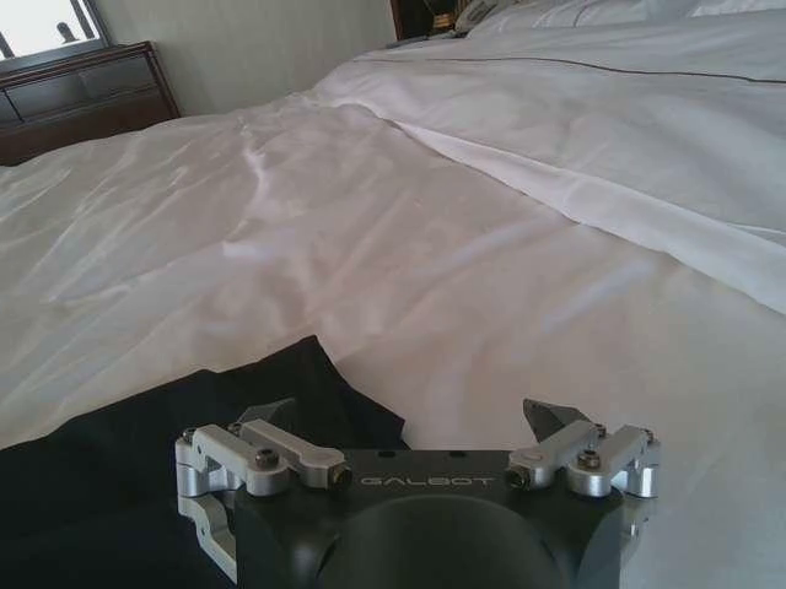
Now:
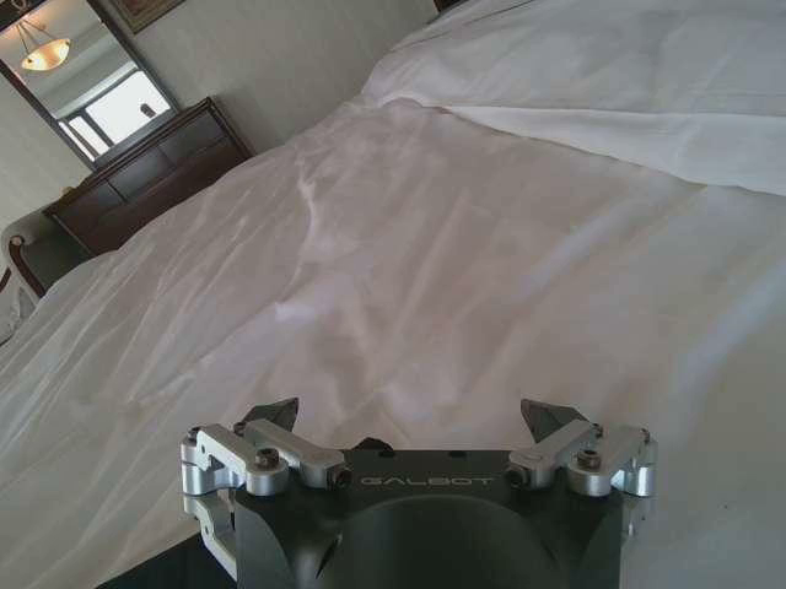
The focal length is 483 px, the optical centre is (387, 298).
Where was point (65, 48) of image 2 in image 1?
out of view
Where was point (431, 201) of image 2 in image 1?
[379, 191]
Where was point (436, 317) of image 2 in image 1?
[372, 274]
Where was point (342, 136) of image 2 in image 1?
[292, 122]
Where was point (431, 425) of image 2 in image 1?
[359, 344]
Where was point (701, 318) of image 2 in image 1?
[558, 299]
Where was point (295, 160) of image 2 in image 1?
[239, 130]
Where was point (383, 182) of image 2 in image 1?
[334, 168]
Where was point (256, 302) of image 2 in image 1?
[198, 240]
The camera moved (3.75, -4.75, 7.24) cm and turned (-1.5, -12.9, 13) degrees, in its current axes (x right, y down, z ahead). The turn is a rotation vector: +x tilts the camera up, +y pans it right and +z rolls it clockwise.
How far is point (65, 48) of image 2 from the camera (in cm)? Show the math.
Match in image 1: out of view, so can't triangulate
Depth by eye ≈ 279.1 cm
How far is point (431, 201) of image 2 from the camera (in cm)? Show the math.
Match in image 1: (379, 191)
Lens distortion: small
With the camera's turn undone = (379, 191) rotated by (1.5, 12.9, -13) degrees = (462, 168)
Shift in y = 168 − 201 = -33 px
Pixels from centre = 168 − 298 = -130 px
Depth = (focal length × move down − pixels from centre × move ahead) ÷ shift = (483 × (-4.75) − (-130) × 7.24) ÷ (-33) = (-2294.25 − (-941.2)) ÷ (-33) = -1353.05 ÷ (-33) = 41.0 cm
